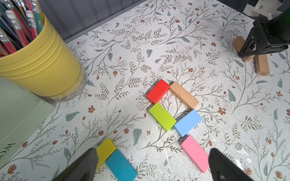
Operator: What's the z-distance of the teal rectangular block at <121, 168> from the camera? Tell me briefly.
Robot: Roughly 0.232 metres.
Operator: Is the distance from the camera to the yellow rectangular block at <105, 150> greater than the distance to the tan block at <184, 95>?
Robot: no
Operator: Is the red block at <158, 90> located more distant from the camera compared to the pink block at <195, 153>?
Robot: yes
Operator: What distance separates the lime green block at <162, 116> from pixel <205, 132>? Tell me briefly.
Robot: My estimate is 0.101 metres.
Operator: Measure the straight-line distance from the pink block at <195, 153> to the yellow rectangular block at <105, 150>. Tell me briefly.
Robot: Roughly 0.177 metres.
